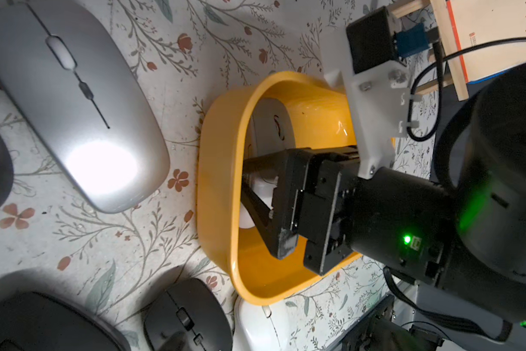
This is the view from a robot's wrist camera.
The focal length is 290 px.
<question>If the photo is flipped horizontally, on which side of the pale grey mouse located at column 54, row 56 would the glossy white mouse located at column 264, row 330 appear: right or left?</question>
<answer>Left.</answer>
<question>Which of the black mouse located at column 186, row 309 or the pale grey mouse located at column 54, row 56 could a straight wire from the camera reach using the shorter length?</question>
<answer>The pale grey mouse.</answer>
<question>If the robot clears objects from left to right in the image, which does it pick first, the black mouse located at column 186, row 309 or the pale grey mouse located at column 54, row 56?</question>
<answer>The pale grey mouse.</answer>
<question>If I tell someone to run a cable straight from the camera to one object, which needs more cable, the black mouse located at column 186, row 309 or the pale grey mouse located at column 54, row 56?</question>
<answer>The black mouse.</answer>
